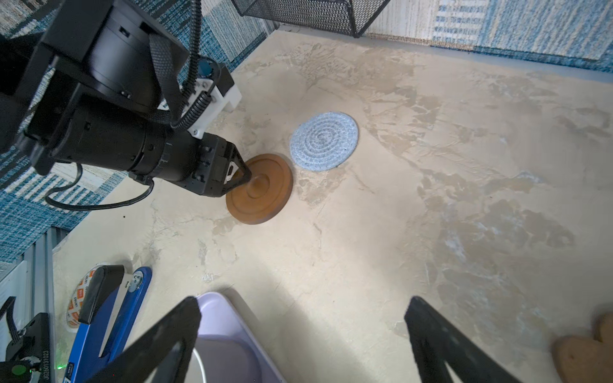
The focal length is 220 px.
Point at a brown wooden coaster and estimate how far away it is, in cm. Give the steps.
Position in the image: (254, 202)
Opposite edges: (242, 221), (281, 157)
Span in the image = √((281 − 242)² + (221 − 157)²) = 75 px
True span ≈ 10.7 cm
Depth = focal length × true span / span in the image = 220 × 10.7 / 75 = 31.4 cm
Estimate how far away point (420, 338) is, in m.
0.08
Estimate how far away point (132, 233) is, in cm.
39.1
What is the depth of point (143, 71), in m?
0.16
